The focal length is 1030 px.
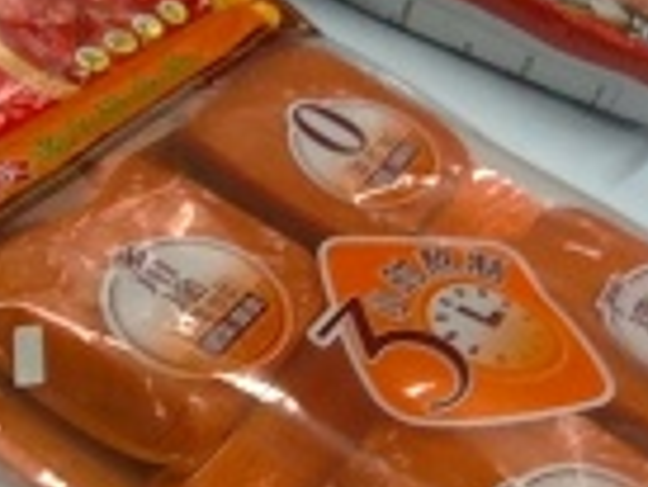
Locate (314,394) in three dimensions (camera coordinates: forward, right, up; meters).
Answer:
(0.186, -0.002, -0.026)

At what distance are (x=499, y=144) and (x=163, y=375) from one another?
14.9 centimetres

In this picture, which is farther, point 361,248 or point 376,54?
point 376,54

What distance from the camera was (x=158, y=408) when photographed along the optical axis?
0.18 meters

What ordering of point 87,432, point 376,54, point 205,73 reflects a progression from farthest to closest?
1. point 376,54
2. point 205,73
3. point 87,432

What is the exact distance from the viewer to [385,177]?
0.772 feet

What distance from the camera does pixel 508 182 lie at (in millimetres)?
258

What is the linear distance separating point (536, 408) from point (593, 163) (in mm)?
129

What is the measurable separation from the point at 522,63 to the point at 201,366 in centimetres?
17.2

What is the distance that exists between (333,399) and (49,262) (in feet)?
0.19

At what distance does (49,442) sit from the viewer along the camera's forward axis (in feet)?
0.58

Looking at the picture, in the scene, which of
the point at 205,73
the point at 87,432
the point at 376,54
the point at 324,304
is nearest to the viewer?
the point at 87,432

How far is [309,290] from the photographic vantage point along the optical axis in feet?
0.66

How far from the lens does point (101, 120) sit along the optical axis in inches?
9.15

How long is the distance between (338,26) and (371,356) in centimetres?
15.2

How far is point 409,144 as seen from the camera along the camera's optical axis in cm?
24.5

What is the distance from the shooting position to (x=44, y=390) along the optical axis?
177mm

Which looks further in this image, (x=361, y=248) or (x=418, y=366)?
(x=361, y=248)

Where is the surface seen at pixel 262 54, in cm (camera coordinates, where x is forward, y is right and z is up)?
(26.3, -1.6, 4.9)

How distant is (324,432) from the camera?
18.2cm

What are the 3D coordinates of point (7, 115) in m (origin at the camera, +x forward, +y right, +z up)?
(0.230, -0.073, 0.029)
